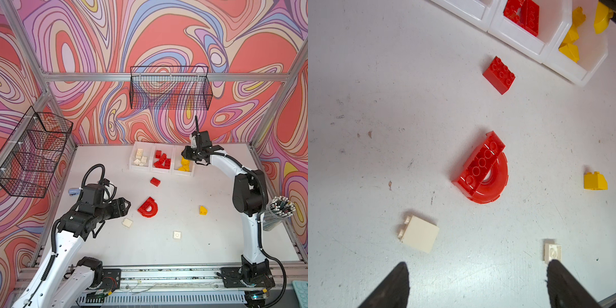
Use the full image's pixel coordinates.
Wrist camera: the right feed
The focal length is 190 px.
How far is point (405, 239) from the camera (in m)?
0.23
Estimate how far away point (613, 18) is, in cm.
33.8
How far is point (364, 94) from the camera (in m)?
0.24
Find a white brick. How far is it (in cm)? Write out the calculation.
Position in the image: (419, 238)
Opposite edges: (401, 226), (434, 241)
Apparent size = √((434 - 401)² + (241 - 226)²) = 36 px
Actual size ≈ 4.4 cm
Depth = focal length × actual size / apparent size = 190 × 4.4 / 36 = 23.2 cm
